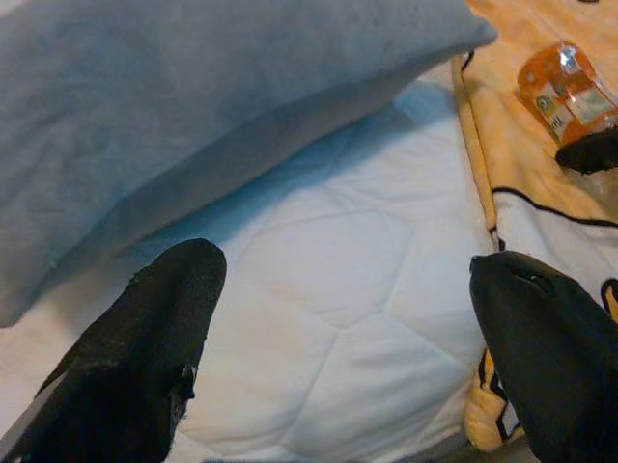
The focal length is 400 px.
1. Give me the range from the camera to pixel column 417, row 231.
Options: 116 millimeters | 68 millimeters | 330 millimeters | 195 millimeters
330 millimeters
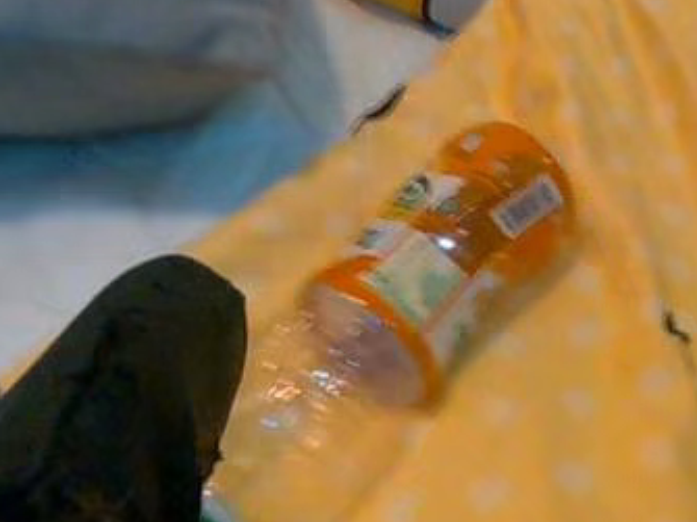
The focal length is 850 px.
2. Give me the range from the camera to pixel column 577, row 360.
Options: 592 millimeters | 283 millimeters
283 millimeters
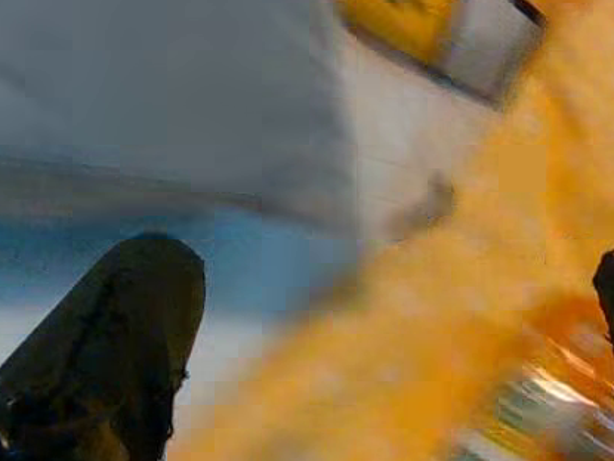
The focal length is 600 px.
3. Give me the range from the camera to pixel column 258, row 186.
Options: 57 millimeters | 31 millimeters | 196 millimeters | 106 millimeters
196 millimeters
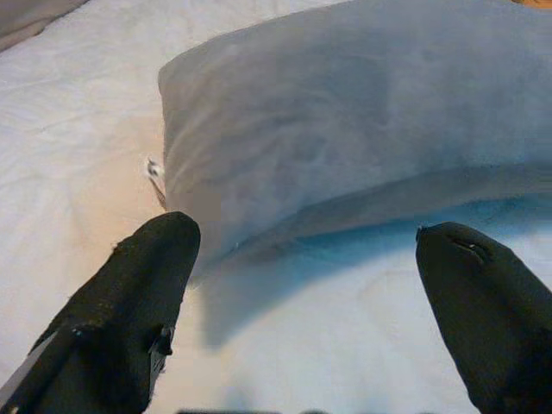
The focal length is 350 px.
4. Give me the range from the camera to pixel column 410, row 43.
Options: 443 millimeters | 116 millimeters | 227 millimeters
227 millimeters
